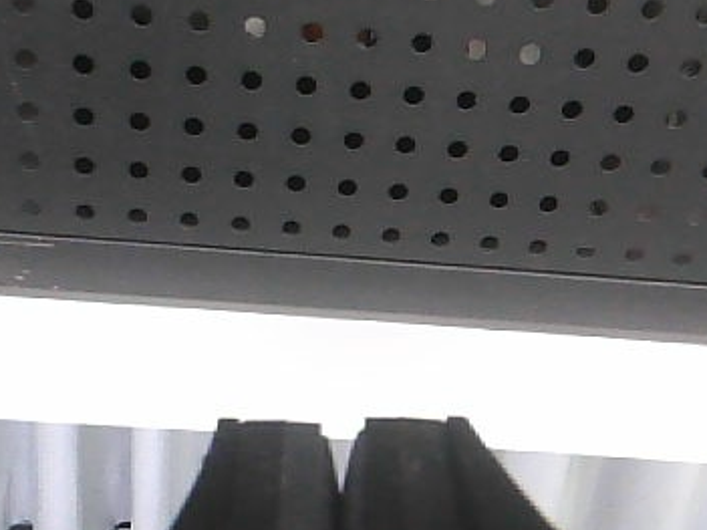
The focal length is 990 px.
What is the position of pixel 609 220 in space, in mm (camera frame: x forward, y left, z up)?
(314, -80, 14)

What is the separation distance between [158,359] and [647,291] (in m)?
0.161

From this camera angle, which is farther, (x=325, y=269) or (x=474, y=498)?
(x=325, y=269)

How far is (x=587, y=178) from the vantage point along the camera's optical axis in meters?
0.306

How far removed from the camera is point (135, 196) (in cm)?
30.2

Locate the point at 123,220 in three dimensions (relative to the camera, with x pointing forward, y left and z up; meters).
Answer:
(0.307, 0.071, 0.014)

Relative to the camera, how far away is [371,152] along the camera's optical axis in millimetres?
299

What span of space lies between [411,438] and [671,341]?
250 millimetres

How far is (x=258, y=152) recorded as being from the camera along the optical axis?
11.69 inches

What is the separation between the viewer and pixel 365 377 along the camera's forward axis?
0.324 m

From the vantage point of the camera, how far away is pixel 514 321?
0.333 metres

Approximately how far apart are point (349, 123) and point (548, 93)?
2.33 inches

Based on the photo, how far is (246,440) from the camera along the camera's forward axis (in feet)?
0.354

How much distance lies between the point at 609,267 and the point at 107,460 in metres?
1.028

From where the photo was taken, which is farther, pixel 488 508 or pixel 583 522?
pixel 583 522

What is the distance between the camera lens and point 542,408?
1.073 feet

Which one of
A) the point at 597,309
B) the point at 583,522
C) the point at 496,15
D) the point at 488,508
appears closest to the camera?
the point at 488,508

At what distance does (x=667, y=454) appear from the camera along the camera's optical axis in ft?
1.073

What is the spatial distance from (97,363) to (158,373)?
0.019 m

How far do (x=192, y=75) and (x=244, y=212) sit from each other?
0.046m

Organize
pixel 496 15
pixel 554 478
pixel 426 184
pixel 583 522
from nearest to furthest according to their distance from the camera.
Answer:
pixel 496 15 → pixel 426 184 → pixel 583 522 → pixel 554 478

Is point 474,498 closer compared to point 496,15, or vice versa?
point 474,498

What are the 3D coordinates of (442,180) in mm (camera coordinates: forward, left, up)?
(304, -27, 26)
